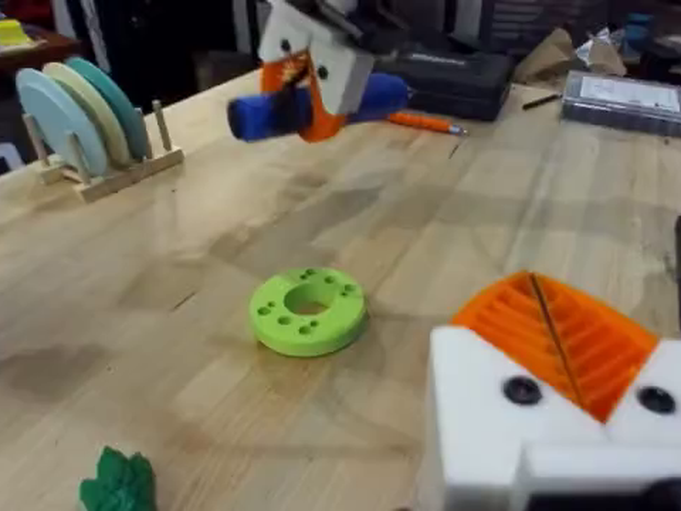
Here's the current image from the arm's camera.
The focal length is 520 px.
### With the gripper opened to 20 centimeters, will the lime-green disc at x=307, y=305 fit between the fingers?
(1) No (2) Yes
(2)

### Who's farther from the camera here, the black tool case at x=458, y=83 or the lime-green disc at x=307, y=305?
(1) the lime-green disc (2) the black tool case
(2)

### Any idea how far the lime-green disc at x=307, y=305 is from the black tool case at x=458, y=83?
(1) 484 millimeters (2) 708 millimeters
(1)

